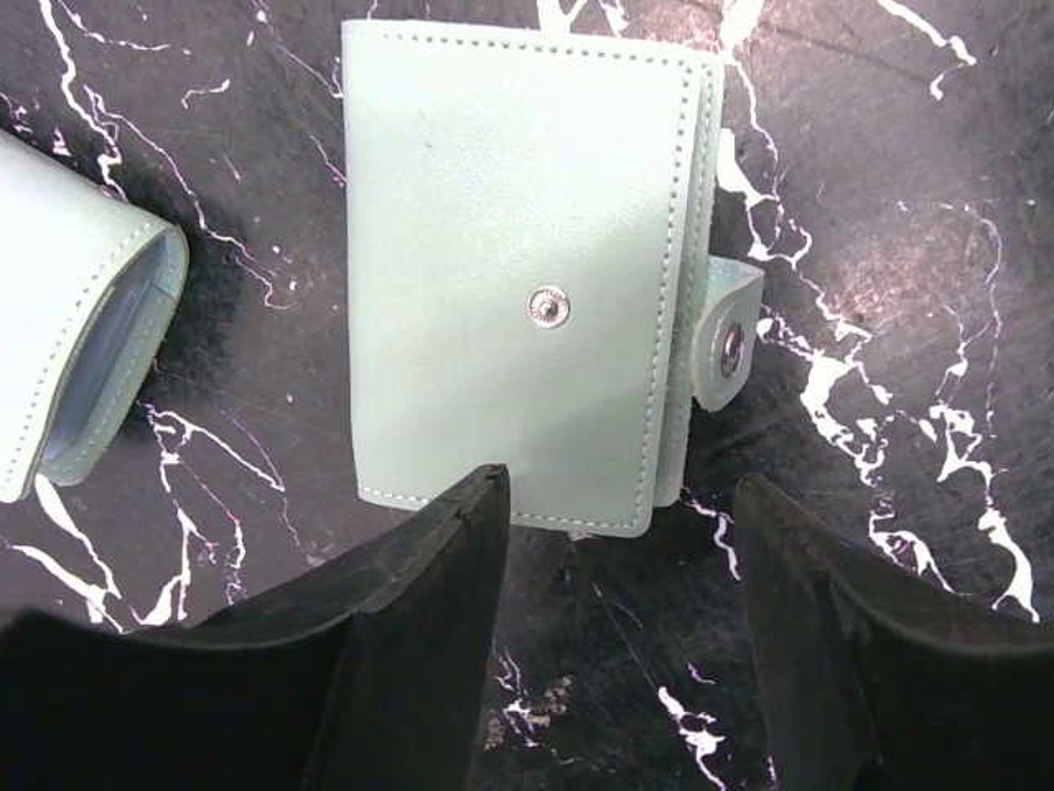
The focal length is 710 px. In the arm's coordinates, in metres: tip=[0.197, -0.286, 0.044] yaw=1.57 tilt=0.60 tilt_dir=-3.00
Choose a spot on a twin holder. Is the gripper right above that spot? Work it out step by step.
Twin holder: pixel (33, 330)
Going straight down, the gripper lands at: (618, 487)
Error right in the picture ≈ -0.125 m
Error up in the picture ≈ 0.031 m
Picture right, in the arm's axes = (cos(yaw), sin(yaw)) = (cos(1.57), sin(1.57)) = (0.001, 1.000)
Picture up, in the arm's axes = (-sin(yaw), cos(yaw)) = (-1.000, 0.001)
Move = error right · picture right + error up · picture up = -0.125 · (0.001, 1.000) + 0.031 · (-1.000, 0.001) = (-0.031, -0.125) m
New position = tip + move = (0.197, -0.286) + (-0.031, -0.125) = (0.166, -0.411) m
Length of the move = √((-0.031)² + (-0.125)²) = 0.129 m
Lined up (within 0.02 m)? 0.129 ≥ 0.02, so no
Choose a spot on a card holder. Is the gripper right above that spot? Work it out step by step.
Card holder: pixel (511, 280)
Going straight down, the gripper lands at: (618, 487)
Error right in the picture ≈ -0.020 m
Error up in the picture ≈ 0.043 m
Picture right, in the arm's axes = (cos(yaw), sin(yaw)) = (cos(1.57), sin(1.57)) = (0.001, 1.000)
Picture up, in the arm's axes = (-sin(yaw), cos(yaw)) = (-1.000, 0.001)
Move = error right · picture right + error up · picture up = -0.020 · (0.001, 1.000) + 0.043 · (-1.000, 0.001) = (-0.043, -0.020) m
New position = tip + move = (0.197, -0.286) + (-0.043, -0.020) = (0.154, -0.306) m
Length of the move = √((-0.043)² + (-0.020)²) = 0.047 m
Lined up (within 0.02 m)? 0.047 ≥ 0.02, so no
